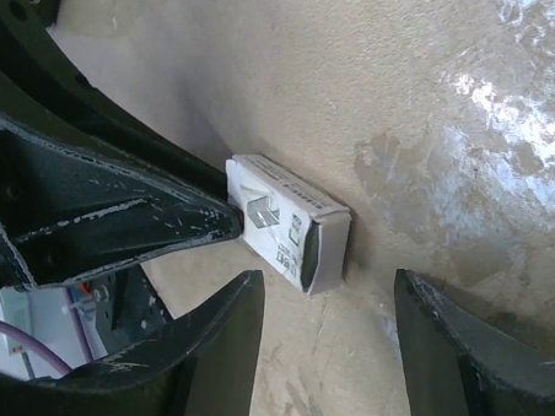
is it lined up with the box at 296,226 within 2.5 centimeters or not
Yes
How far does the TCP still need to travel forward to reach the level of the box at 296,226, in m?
The box at 296,226: 0.020 meters.
